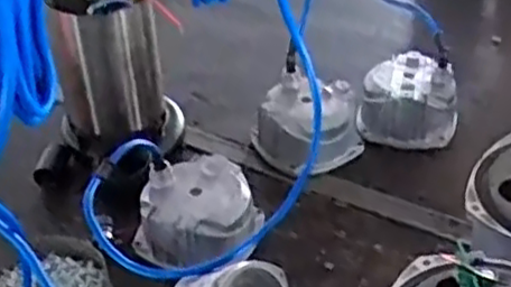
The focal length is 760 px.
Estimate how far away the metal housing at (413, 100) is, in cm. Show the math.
Endpoints: (359, 99), (457, 99)
Actual size: about 12.9 cm
Apparent size = 457 - 359 = 98 px
Depth = focal length * actual size / apparent size = 760 * 12.9 / 98 = 100.0 cm
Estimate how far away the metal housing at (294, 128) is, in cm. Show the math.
Endpoints: (251, 141), (363, 142)
Actual size: about 14.2 cm
Apparent size = sqrt((363 - 251)^2 + (142 - 141)^2) = 112 px
Depth = focal length * actual size / apparent size = 760 * 14.2 / 112 = 96.4 cm
